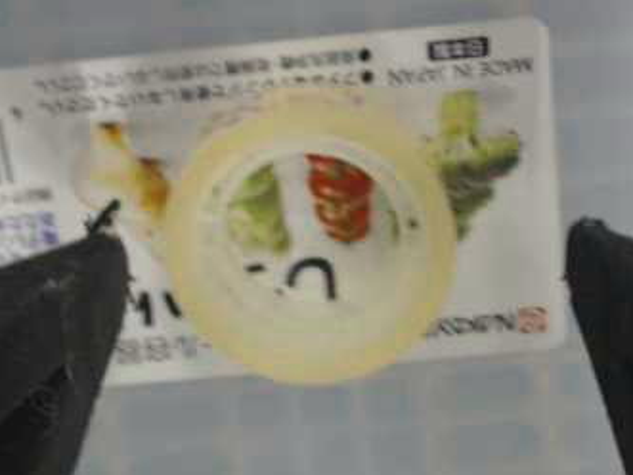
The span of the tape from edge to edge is 1.7 in.
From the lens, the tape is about 7.6 in away.
